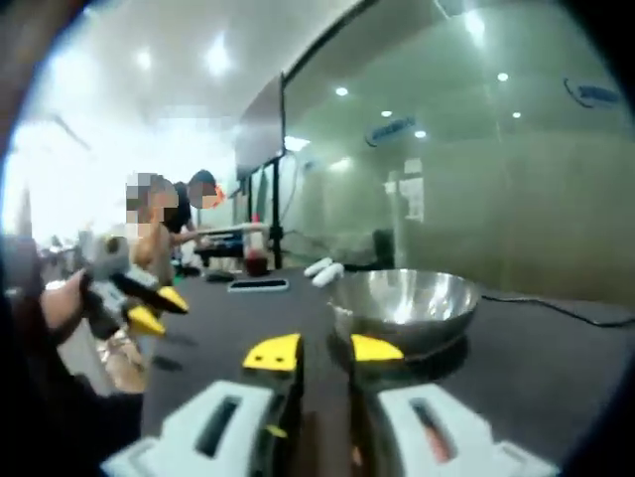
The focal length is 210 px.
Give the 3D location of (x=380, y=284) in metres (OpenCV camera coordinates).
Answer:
(0.087, 0.072, 0.323)

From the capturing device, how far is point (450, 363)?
0.639ft

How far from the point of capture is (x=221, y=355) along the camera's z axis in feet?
0.751

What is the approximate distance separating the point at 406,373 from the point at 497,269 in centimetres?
56.9

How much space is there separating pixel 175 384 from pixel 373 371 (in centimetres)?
23.6

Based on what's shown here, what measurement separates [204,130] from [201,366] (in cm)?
320.2

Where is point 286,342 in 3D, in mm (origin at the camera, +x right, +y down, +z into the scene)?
(-20, 51, 93)

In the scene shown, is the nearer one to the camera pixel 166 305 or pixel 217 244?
pixel 166 305

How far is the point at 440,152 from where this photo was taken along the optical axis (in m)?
0.549

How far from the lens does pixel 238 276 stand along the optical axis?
68.1 centimetres

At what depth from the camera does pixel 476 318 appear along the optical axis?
11.50 inches

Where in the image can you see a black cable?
[574,314]

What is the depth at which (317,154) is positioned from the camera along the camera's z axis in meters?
1.137

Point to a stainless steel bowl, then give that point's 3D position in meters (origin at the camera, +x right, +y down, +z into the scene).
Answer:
(406,306), at (0.124, 0.103, 0.294)

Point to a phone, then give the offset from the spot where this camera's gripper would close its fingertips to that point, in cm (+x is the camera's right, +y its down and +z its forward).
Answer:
(259, 285), offset (-19.8, 7.3, 42.6)

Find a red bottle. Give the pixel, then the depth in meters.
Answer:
(256,260), 0.685 meters

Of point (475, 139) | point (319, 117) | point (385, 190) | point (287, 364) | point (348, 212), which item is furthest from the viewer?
point (319, 117)

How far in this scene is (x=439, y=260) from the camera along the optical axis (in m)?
0.604

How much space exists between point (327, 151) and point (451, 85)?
726 mm

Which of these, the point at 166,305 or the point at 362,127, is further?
the point at 362,127

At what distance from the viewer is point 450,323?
153mm
